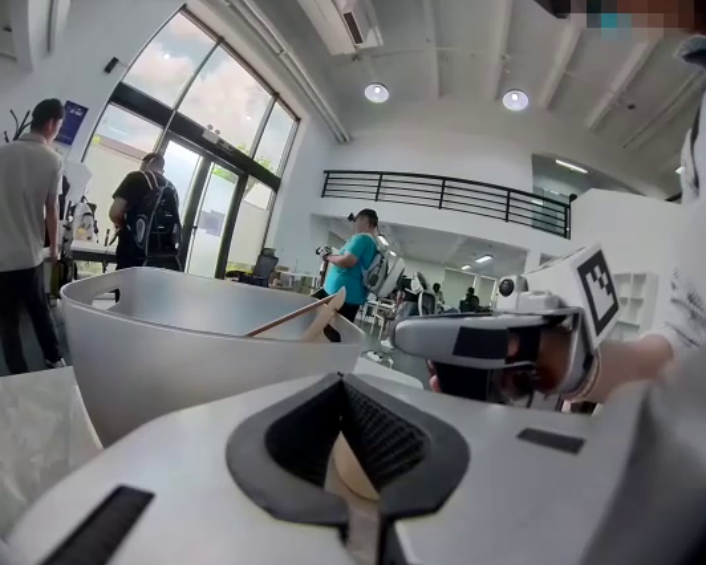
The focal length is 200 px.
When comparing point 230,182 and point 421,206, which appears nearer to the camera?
point 230,182

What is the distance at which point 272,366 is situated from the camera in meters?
0.186

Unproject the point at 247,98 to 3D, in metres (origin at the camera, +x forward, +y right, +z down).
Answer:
(2.659, -1.966, -3.558)

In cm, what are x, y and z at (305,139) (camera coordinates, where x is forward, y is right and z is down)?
(414.5, -110.4, -350.5)

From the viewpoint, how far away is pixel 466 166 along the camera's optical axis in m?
4.084

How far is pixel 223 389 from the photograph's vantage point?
6.45 inches

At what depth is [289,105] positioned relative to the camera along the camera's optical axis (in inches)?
140.12

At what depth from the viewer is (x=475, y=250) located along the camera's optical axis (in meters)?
5.177

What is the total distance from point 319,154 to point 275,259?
3389 mm

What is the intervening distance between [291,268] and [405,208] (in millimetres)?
3135

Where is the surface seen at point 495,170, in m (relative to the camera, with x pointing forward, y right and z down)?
(3.872, 3.459, -2.623)

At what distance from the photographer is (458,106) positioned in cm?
394.2

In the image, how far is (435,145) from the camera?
4.284 metres

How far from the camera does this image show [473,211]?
13.402 feet

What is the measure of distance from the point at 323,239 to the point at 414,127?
4.103 m

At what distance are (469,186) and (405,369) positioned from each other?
4.238 m

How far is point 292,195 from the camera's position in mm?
4292

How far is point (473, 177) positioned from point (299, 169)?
415.3cm

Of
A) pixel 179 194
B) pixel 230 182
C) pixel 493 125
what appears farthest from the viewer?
pixel 493 125

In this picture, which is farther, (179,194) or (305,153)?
(305,153)

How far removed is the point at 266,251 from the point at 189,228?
1.412m

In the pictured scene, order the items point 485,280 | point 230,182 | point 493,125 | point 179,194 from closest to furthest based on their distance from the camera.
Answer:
point 179,194 < point 230,182 < point 493,125 < point 485,280

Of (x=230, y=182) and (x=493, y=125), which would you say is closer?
(x=230, y=182)
